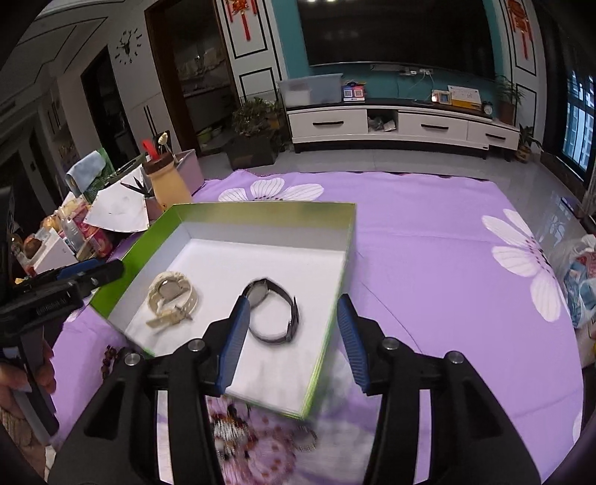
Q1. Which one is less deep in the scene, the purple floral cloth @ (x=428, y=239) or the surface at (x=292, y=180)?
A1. purple floral cloth @ (x=428, y=239)

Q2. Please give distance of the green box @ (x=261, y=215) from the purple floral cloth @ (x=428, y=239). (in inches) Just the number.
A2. 8.9

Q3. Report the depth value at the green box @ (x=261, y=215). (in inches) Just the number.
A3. 11.1

